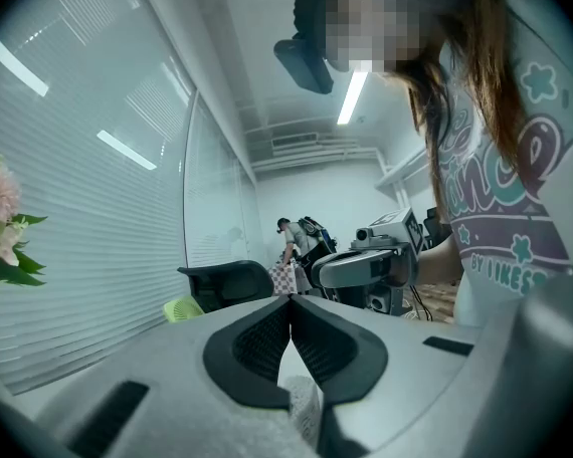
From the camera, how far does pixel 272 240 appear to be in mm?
2905

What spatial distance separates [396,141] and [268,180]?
112.53 inches

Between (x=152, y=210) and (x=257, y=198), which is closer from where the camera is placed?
(x=152, y=210)

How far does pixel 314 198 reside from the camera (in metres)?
3.02

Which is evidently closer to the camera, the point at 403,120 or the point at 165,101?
the point at 165,101

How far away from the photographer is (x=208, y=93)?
3.390 ft

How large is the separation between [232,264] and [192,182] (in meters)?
0.71

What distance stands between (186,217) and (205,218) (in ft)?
0.71

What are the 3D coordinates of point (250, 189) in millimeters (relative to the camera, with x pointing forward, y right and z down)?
(2573, -628, -698)

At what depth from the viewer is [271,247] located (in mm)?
2885

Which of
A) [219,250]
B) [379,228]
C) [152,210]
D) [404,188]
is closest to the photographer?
[379,228]

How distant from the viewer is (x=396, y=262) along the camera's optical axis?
17.3 cm

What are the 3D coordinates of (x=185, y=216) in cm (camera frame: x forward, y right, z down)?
(72.8, -54.5, -6.4)

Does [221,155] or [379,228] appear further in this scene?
[221,155]

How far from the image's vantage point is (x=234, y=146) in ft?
5.88

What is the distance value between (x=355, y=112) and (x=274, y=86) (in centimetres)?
145.0

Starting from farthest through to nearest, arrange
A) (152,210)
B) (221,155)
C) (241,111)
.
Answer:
(241,111) → (221,155) → (152,210)

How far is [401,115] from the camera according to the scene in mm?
2105

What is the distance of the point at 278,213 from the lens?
298.7cm

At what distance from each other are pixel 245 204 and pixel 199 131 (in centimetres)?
122.1

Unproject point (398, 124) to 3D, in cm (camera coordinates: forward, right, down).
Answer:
(226.4, 227.9, -209.6)

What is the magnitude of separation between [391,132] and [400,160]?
66.9 cm

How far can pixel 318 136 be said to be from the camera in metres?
2.51
